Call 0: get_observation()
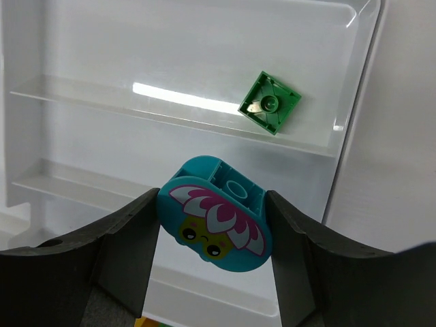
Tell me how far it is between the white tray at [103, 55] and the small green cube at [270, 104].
15.2 cm
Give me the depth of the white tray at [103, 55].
22.8 cm
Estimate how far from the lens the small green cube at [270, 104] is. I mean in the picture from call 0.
18.4 cm
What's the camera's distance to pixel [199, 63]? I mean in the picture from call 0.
21.0 cm
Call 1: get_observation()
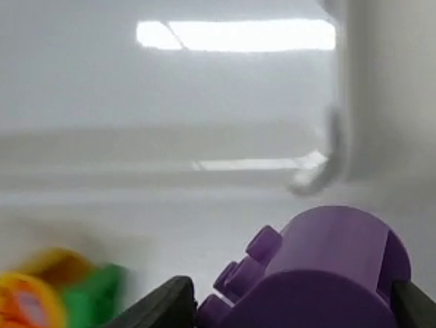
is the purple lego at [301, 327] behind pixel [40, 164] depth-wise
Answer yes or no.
No
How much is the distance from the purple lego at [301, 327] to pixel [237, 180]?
11.5 cm
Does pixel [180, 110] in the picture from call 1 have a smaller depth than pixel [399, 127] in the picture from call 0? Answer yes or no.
No
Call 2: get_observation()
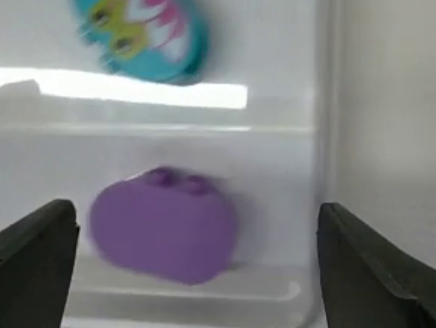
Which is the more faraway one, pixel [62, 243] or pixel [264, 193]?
Pixel [264, 193]
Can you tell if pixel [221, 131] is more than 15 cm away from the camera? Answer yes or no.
Yes
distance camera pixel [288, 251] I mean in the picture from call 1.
14.1 cm
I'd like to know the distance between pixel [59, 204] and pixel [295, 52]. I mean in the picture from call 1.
12.7 cm
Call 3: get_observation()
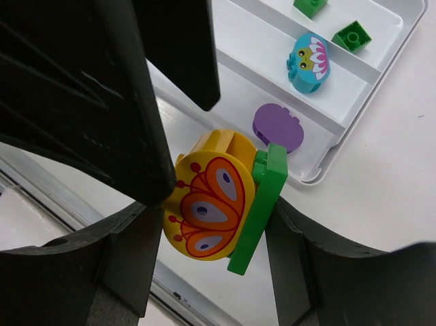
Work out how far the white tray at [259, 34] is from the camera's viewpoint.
35.1 cm
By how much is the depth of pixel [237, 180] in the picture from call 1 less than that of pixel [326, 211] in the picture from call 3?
8.8 cm
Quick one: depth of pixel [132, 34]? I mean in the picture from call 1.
24.2 cm
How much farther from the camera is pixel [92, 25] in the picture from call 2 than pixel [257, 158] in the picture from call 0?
3.4 cm
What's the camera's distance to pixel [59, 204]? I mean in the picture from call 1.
27.1 cm
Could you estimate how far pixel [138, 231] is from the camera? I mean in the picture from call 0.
11.0 cm
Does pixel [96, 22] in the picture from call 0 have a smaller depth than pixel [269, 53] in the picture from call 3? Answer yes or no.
Yes
